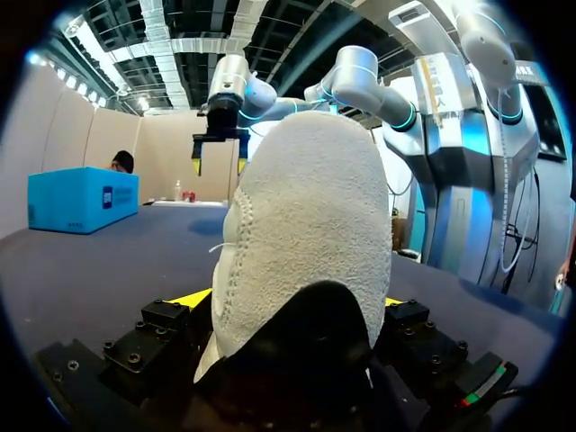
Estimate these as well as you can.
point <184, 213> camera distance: 646 millimeters
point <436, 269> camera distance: 260 millimeters
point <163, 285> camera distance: 157 millimeters
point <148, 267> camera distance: 185 millimeters
